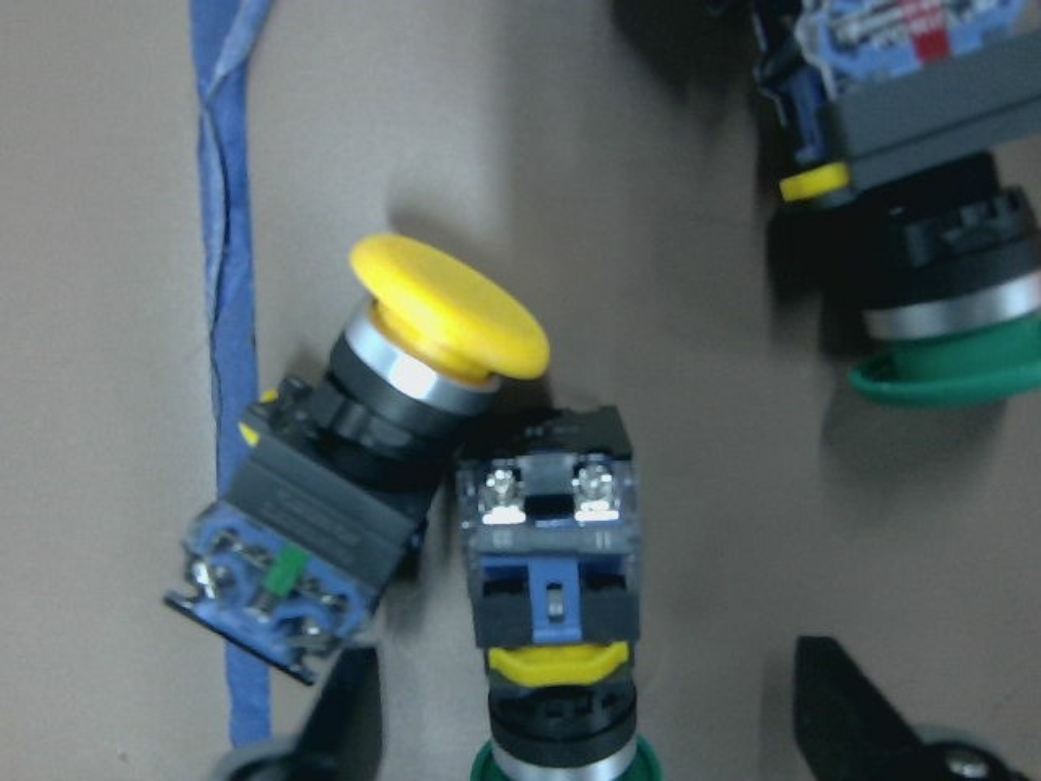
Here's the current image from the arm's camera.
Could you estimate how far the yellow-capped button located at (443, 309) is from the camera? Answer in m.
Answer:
0.121 metres
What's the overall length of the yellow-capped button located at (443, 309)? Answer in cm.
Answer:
3.8 centimetres
